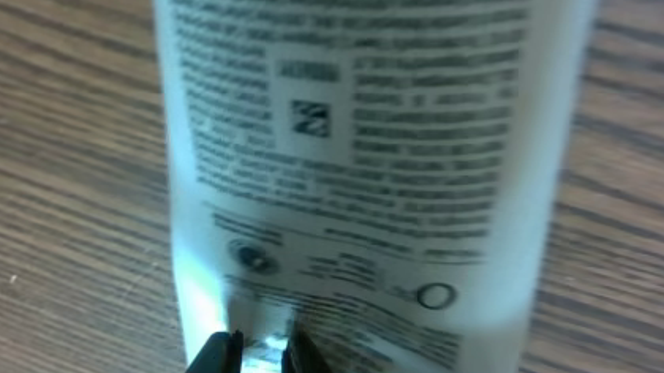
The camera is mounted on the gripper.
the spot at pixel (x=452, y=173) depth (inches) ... 4
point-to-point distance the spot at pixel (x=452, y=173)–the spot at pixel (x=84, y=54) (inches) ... 3
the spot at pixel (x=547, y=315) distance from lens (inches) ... 4
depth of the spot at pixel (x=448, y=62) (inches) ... 3
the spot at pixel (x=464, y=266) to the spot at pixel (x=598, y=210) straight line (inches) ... 1
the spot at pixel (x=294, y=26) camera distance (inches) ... 3
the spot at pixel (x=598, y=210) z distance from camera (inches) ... 4
